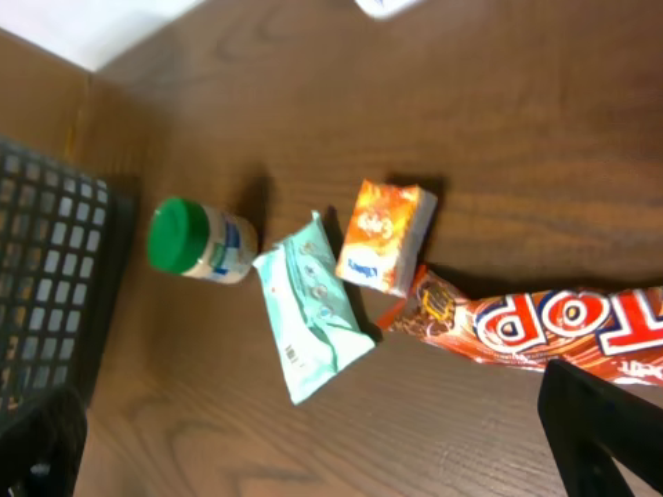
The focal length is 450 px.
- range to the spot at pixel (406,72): 0.35m
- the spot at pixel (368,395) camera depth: 0.31m
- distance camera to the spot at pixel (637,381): 0.22m
